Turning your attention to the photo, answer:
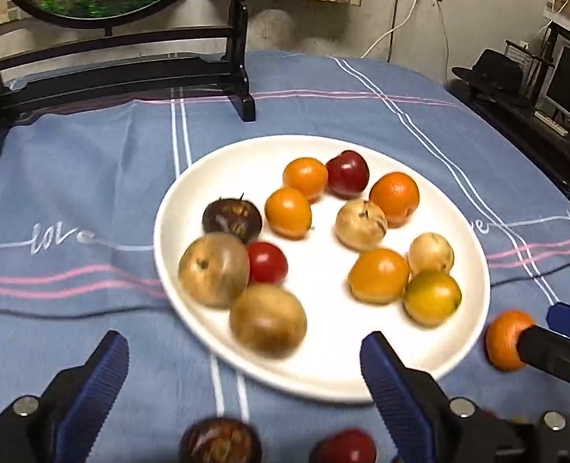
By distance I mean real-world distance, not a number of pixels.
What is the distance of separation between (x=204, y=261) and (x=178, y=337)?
48 millimetres

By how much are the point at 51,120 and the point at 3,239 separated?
219 millimetres

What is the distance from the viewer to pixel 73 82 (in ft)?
1.243

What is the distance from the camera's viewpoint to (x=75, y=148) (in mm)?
333

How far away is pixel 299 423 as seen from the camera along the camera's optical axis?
0.590ft

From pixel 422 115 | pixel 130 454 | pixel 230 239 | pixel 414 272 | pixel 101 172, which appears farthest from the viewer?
pixel 422 115

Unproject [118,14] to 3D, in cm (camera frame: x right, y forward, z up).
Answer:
(-19.6, 34.7, 27.2)

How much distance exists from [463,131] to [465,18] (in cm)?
103.1

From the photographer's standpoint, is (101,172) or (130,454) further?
(101,172)

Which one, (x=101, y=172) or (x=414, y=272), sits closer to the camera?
(x=414, y=272)

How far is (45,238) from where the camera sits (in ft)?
0.773

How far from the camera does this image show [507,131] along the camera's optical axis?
101.7cm

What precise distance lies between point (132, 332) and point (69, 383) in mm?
132

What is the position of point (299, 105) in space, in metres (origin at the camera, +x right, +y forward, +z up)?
(0.023, 0.470, 0.173)

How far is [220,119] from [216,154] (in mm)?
155

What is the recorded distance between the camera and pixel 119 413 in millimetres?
165

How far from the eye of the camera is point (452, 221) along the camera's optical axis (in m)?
0.296

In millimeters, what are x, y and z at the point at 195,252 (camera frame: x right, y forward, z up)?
(-53, 209, -12)

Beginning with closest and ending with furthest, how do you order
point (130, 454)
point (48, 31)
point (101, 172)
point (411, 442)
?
point (411, 442) < point (130, 454) < point (101, 172) < point (48, 31)

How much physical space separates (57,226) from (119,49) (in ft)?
3.003

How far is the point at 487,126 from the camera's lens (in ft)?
1.789

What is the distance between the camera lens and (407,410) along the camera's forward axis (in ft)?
0.265
